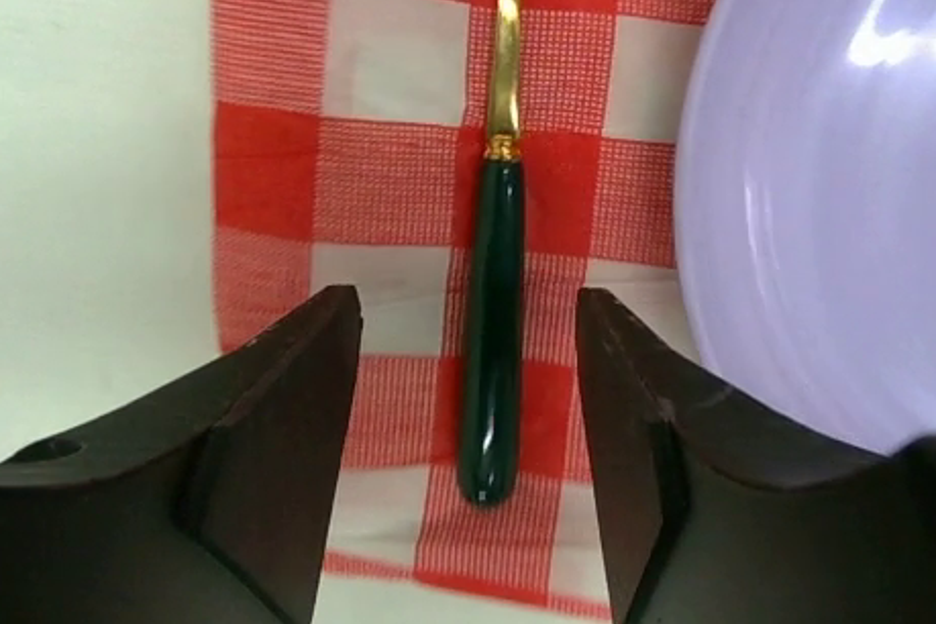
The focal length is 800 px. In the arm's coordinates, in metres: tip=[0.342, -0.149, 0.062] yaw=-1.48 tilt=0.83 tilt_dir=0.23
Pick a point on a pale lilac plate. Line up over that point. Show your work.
Pale lilac plate: at (918, 164)
Where the gripper would land: (501, 280)
Offset right in the image ~ 0.091 m
Offset up in the image ~ 0.025 m
Image right, in the arm's axes = (cos(yaw), sin(yaw)) = (cos(-1.48), sin(-1.48)) = (0.091, -0.996)
Image up, in the arm's axes = (-sin(yaw), cos(yaw)) = (0.996, 0.091)
Move = offset right * image right + offset up * image up = 0.091 * (0.091, -0.996) + 0.025 * (0.996, 0.091) = (0.033, -0.088) m
Goal = tip + move = (0.342, -0.149) + (0.033, -0.088) = (0.375, -0.237) m
Length of the move = sqrt(0.033**2 + (-0.088)**2) = 0.094 m
Lined up to begin with (within 0.02 m)? 0.094 >= 0.02, so no
